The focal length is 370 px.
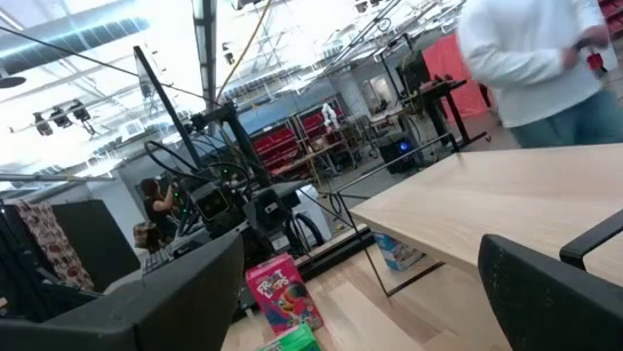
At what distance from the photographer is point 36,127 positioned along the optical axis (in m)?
4.204

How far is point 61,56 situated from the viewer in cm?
349.4

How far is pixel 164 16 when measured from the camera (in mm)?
3595

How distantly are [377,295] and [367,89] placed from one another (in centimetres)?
464.9

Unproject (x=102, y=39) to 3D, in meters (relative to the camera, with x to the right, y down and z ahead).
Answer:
(-1.924, -1.252, 3.530)

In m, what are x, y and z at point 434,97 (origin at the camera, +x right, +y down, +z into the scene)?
(1.537, -0.962, 4.553)

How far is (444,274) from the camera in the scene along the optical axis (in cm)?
54.1

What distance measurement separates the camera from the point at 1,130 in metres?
4.120

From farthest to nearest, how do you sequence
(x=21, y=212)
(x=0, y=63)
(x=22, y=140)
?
(x=22, y=140) → (x=21, y=212) → (x=0, y=63)

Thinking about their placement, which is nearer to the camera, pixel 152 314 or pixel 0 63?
pixel 152 314

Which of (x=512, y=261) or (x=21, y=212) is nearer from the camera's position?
(x=512, y=261)

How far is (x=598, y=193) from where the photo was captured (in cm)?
24.7

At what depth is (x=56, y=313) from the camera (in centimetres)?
67.8

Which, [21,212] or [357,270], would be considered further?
[21,212]

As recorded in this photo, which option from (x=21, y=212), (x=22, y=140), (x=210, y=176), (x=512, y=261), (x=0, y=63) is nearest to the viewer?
(x=512, y=261)

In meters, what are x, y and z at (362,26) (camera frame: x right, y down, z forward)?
(0.672, -1.918, 4.817)

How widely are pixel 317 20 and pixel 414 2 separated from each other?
1288 millimetres

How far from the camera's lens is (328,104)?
4.988 metres

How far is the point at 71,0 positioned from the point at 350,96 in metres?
3.111

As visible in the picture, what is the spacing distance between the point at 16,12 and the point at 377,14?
372.3 cm

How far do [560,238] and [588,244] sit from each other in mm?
69

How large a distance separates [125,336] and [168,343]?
13 mm

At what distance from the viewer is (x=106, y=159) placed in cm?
457.4
